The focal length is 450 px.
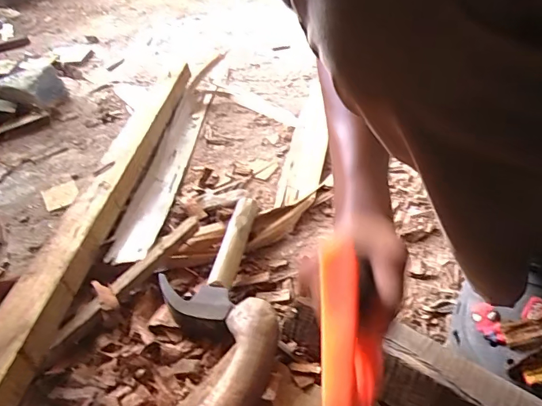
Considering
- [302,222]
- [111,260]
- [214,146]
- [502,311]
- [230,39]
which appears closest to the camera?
[502,311]

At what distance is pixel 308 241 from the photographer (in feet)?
2.030

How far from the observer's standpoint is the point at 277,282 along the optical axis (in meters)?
0.554

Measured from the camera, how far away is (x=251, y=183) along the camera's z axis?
740 millimetres

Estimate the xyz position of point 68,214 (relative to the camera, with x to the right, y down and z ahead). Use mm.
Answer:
(-284, 16, 623)

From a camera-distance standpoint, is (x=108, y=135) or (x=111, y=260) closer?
(x=111, y=260)

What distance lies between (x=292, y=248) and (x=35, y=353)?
32.3 cm

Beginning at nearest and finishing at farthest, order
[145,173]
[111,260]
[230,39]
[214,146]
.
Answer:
[111,260] < [145,173] < [214,146] < [230,39]

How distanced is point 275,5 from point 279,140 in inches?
53.52

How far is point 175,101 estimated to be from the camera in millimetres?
939

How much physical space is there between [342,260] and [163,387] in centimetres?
26.9

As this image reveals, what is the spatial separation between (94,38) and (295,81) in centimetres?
84.7

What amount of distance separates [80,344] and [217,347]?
6.25 inches

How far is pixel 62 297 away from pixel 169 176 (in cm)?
30.2

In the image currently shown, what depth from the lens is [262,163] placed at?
787mm

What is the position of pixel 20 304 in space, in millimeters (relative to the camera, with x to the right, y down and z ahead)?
(-276, 112, 492)

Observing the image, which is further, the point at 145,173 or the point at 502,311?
the point at 145,173

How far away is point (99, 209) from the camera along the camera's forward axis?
0.626 metres

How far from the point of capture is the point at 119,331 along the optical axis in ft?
1.695

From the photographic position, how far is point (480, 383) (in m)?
0.376

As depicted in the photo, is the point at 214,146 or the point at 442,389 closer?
the point at 442,389

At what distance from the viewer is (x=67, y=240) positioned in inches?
22.57

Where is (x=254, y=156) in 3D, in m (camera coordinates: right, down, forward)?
(-0.029, -0.086, 0.812)
